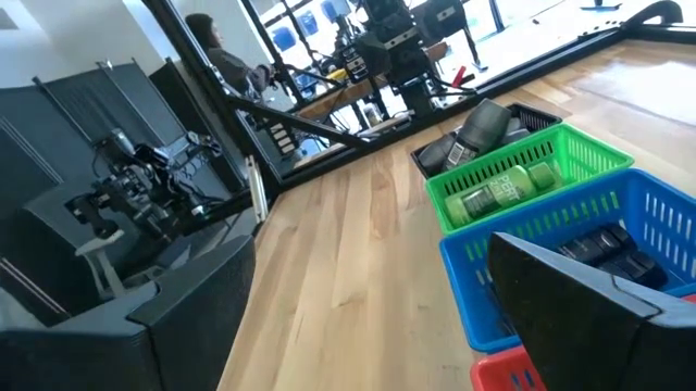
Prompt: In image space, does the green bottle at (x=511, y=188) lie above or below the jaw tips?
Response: above

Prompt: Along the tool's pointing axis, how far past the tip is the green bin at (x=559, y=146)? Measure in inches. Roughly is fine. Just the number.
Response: 10

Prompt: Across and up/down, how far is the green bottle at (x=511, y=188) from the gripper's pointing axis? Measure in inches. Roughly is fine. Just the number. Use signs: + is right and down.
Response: 6, 2

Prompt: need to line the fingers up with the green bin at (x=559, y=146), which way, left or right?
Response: right

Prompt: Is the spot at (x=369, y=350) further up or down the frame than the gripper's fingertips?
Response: down

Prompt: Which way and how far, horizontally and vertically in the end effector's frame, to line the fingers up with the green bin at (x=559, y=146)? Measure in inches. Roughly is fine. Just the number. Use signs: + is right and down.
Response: 8, 1

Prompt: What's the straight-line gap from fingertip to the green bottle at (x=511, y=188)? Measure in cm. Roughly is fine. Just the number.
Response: 26

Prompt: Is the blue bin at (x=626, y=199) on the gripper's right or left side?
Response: right

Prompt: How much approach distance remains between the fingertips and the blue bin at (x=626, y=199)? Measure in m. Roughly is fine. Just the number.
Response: 0.15

